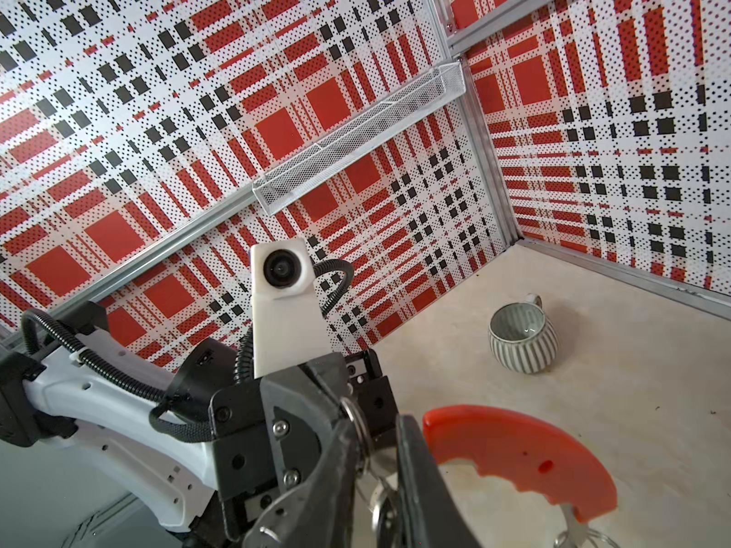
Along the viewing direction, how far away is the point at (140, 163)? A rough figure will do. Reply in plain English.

Approximately 57 cm.

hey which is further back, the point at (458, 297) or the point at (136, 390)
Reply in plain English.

The point at (458, 297) lies farther out.

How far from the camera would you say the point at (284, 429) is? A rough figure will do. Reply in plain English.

It's roughly 15 cm from the lens.

